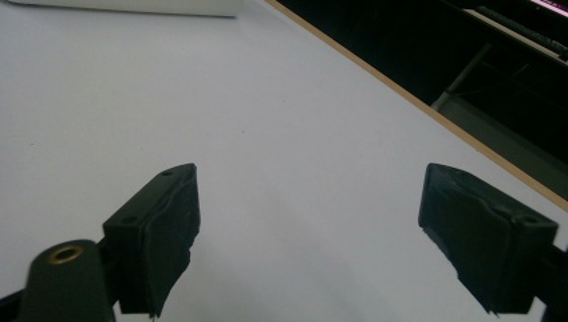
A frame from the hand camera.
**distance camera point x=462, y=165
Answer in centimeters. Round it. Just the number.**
34

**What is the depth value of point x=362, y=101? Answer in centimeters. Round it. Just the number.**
37

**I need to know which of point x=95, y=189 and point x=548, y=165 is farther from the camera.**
point x=548, y=165

